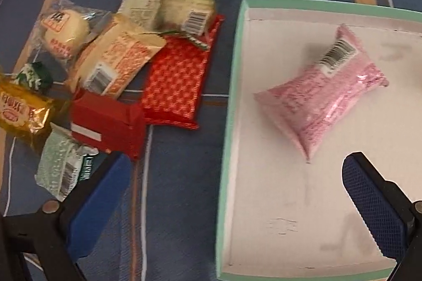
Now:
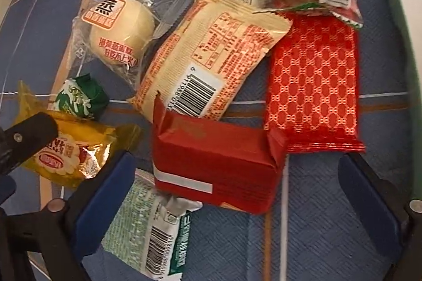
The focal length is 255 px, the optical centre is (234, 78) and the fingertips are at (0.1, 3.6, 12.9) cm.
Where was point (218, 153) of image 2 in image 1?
[102, 113]
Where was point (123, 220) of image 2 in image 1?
[49, 158]
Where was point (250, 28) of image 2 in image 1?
[136, 43]
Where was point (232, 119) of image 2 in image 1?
[124, 100]
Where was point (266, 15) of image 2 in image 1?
[150, 36]
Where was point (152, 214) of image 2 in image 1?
[66, 154]
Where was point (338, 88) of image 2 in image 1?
[186, 87]
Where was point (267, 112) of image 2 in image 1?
[141, 97]
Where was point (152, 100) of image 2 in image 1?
[75, 82]
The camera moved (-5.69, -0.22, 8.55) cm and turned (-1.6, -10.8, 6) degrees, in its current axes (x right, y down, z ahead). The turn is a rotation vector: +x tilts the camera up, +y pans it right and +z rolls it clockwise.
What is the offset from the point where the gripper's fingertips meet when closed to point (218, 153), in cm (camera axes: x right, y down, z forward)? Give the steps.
Match in image 1: (102, 113)
Lens distortion: too large to triangulate
Depth by eye ≈ 10.8 cm
Right of the camera = (x - centre x) · depth / focal length = (218 - 234) · 10.8 / 255 = -0.7 cm
Down from the camera = (y - centre y) · depth / focal length = (153 - 78) · 10.8 / 255 = 3.2 cm
From the fingertips = (right, down, depth) - fingertips = (-0.7, 3.2, 10.8) - (0.1, 3.6, 12.9) = (-0.8, -0.4, -2.1) cm
Between the fingers? yes
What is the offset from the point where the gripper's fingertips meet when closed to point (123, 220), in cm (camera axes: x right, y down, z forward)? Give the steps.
Match in image 1: (49, 158)
Lens distortion: significant, but it mostly cancels in the depth
Without the rotation = (49, 158) rotated by (1.6, 10.8, -6) degrees = (123, 157)
Disparity in y = 157 - 220 = -63 px
Pixels from centre = 157 - 78 = 79 px
Depth = (focal length · move down - pixels from centre · move ahead) / disparity = (255 · (-0.22) - 79 · 8.55) / (-63) = (-56.1 - 675.45) / (-63) = -731.55 / (-63) = 11.6 cm
Right of the camera ≈ -6.2 cm
Down from the camera ≈ 7.9 cm
From the fingertips = (right, down, depth) - fingertips = (-6.2, 7.9, 11.6) - (0.1, 3.6, 12.9) = (-6.3, 4.3, -1.3) cm
Between the fingers? no
